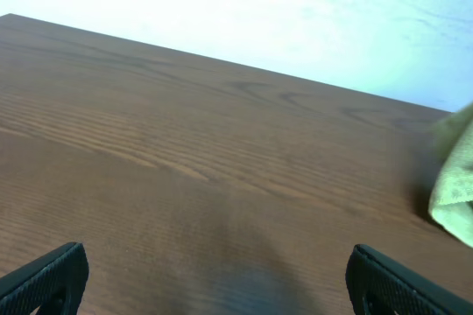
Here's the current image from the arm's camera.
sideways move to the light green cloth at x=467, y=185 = right: 250 millimetres
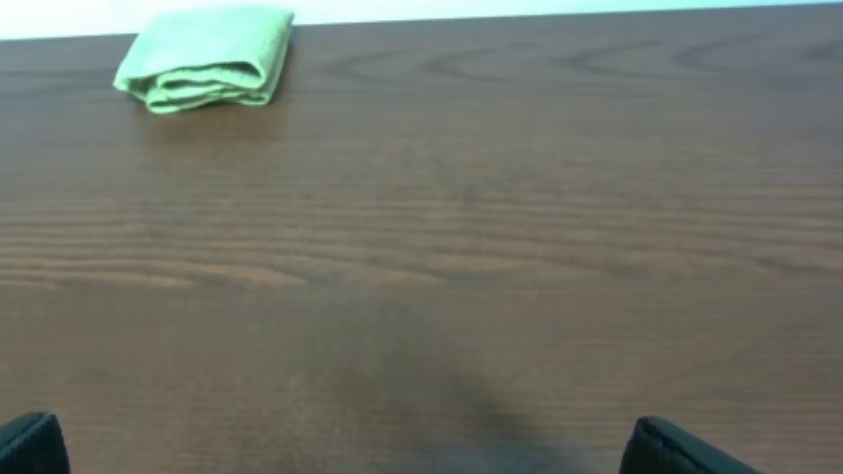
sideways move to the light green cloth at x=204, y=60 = left: 101 millimetres
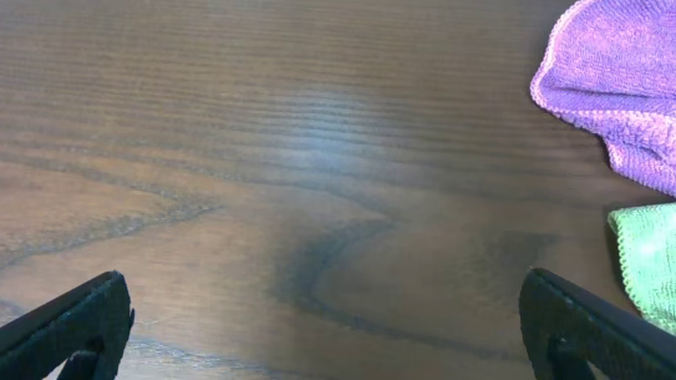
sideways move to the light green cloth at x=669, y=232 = right: 153 millimetres
